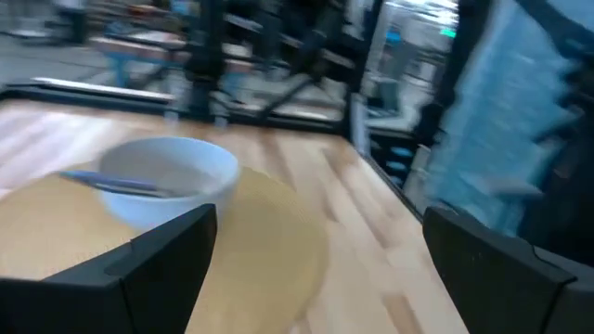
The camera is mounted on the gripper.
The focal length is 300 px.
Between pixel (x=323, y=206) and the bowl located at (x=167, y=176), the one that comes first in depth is the bowl located at (x=167, y=176).
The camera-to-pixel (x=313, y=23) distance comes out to 38 cm.
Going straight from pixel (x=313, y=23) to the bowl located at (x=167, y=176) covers 28 cm.
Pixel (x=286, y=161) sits 63 cm from the camera.
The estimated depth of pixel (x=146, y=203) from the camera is 28 cm.
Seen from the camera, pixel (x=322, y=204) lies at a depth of 50 cm.
